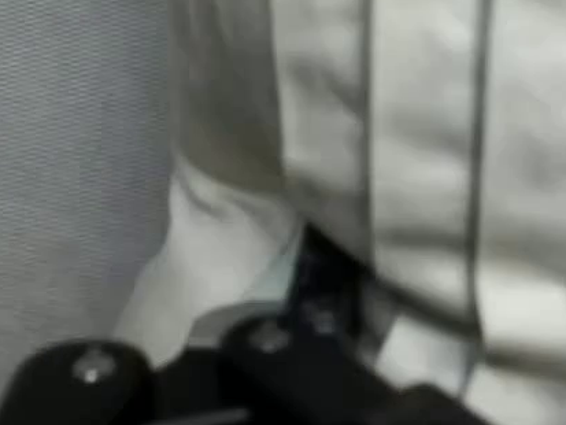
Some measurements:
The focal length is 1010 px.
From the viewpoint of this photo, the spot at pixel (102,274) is 35.5 cm away.
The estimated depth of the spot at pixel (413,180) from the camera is 13.3 cm.
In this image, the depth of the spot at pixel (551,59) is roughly 12.3 cm.
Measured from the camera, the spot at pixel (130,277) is 35.7 cm away.
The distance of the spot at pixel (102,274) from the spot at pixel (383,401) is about 26.6 cm.
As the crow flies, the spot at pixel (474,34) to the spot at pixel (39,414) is 6.7 cm.
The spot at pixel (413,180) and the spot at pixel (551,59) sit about 2.4 cm from each other.
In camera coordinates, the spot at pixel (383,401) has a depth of 9.8 cm.
